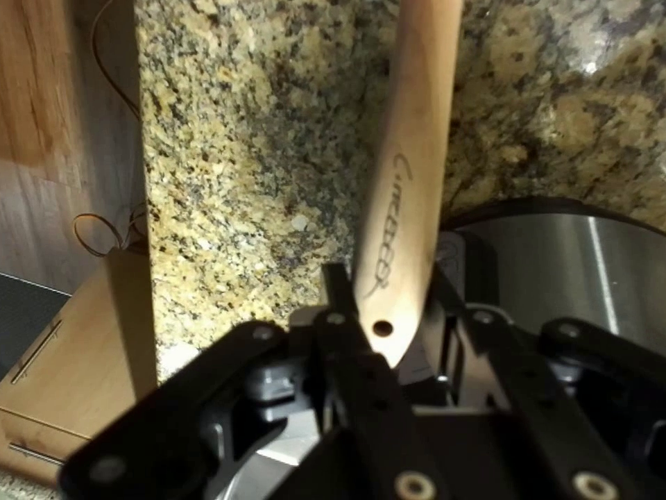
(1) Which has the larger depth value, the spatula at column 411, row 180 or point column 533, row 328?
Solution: Point column 533, row 328.
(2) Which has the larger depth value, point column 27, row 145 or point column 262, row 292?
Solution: Point column 27, row 145.
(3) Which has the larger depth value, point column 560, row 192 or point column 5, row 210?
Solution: Point column 5, row 210.
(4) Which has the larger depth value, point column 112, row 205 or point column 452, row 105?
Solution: Point column 112, row 205.
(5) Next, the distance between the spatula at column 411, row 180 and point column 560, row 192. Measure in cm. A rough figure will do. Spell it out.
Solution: Twenty-two centimetres.
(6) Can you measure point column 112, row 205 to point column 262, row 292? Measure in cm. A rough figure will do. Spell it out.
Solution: One hundred thirty-six centimetres.
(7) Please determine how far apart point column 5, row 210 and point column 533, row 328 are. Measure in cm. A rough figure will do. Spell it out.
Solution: One hundred ninety-eight centimetres.
